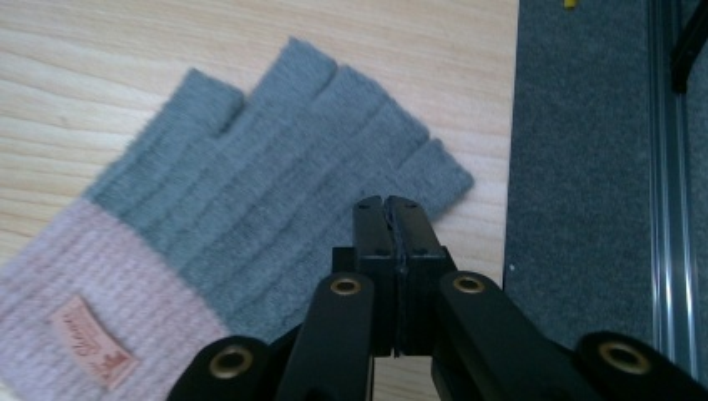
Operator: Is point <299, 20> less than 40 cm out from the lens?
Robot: yes
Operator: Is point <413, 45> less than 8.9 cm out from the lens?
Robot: no
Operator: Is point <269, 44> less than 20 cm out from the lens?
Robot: yes
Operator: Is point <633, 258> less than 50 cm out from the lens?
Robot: no
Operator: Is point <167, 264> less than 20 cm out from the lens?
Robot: yes
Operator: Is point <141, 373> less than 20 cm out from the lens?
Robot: yes
